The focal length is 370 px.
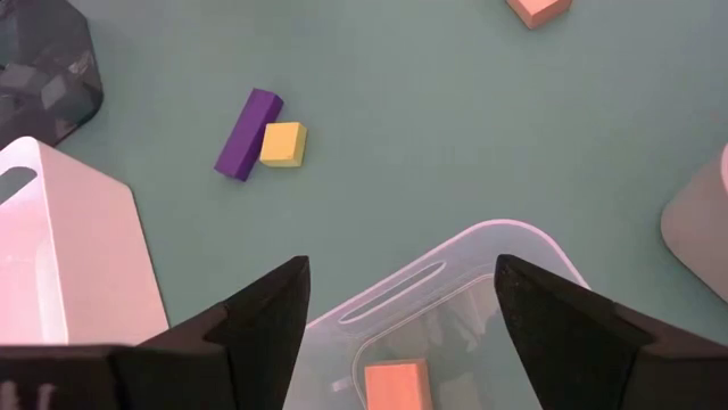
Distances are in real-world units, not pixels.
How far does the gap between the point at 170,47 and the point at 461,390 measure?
420mm

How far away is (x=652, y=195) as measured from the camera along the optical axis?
8.12 inches

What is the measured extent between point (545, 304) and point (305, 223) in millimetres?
212

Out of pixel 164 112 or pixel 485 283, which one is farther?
pixel 164 112

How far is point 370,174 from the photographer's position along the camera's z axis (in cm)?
26.8

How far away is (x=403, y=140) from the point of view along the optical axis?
26.7cm

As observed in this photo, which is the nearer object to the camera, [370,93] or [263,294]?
[263,294]

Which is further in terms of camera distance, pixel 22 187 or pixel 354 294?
pixel 22 187

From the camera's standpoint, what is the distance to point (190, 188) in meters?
0.32

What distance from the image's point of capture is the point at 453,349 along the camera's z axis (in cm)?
21.8

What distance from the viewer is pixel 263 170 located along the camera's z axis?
0.30 m

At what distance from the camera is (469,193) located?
0.791 feet

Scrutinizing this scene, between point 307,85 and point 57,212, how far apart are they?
0.20 metres

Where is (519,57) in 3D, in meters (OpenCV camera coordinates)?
(0.108, -0.104, 0.256)

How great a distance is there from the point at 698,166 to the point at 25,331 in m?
0.51

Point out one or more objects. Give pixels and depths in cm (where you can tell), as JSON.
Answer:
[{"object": "salmon block", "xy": [397, 385], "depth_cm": 19.1}, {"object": "clear bin", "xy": [447, 298]}]

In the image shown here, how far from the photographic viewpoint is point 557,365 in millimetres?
77

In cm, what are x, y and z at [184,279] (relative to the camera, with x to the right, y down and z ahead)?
(-14.6, 5.8, 29.7)
